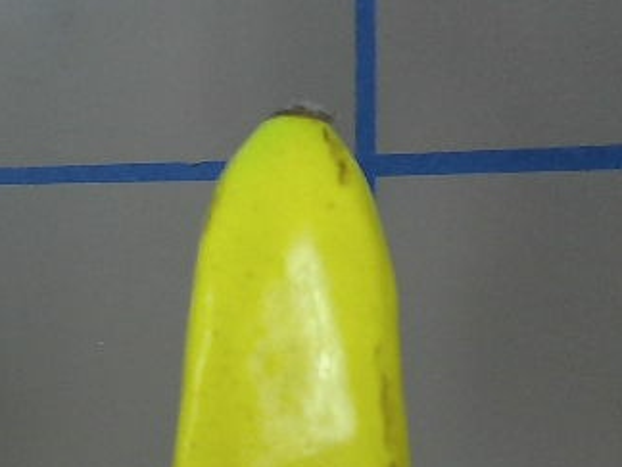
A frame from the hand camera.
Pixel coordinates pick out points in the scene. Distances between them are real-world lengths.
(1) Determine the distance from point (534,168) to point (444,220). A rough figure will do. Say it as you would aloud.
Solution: forty-four millimetres
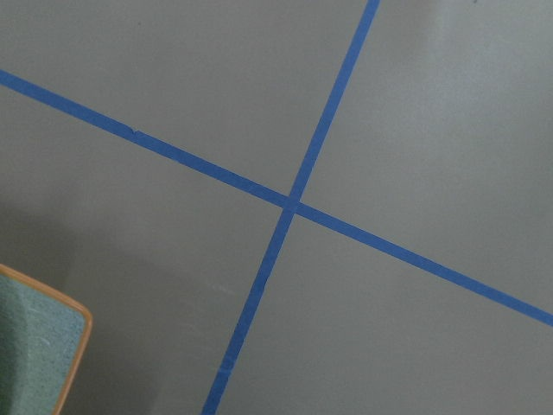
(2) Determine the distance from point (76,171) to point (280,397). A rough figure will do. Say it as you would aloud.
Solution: two hundred thirty millimetres
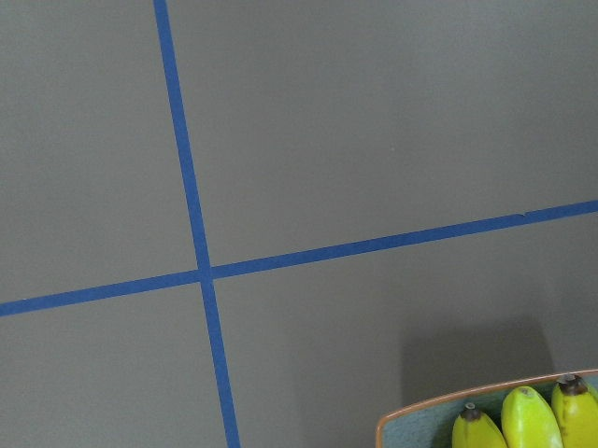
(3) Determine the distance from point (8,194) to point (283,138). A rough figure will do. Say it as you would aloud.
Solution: two hundred twenty-three millimetres
